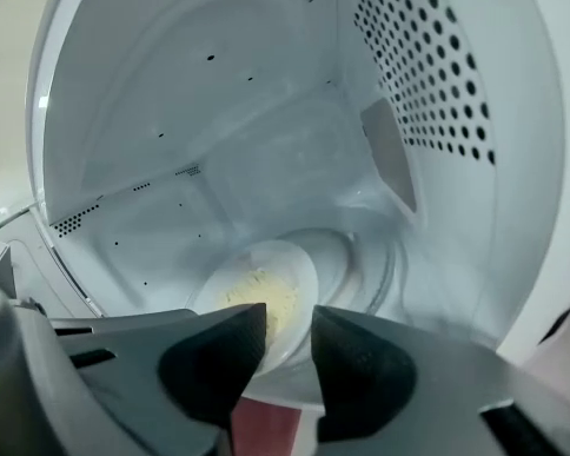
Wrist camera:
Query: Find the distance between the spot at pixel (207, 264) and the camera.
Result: The distance from the camera to the spot at pixel (207, 264) is 0.281 m.
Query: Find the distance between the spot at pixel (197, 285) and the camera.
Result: The distance from the camera to the spot at pixel (197, 285) is 0.246 m.
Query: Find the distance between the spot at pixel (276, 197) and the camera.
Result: The distance from the camera to the spot at pixel (276, 197) is 0.298 m.
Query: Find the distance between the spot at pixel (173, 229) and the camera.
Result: The distance from the camera to the spot at pixel (173, 229) is 0.259 m.
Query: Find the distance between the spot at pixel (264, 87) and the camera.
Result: The distance from the camera to the spot at pixel (264, 87) is 0.155 m.
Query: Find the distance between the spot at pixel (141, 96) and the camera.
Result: The distance from the camera to the spot at pixel (141, 96) is 0.092 m.
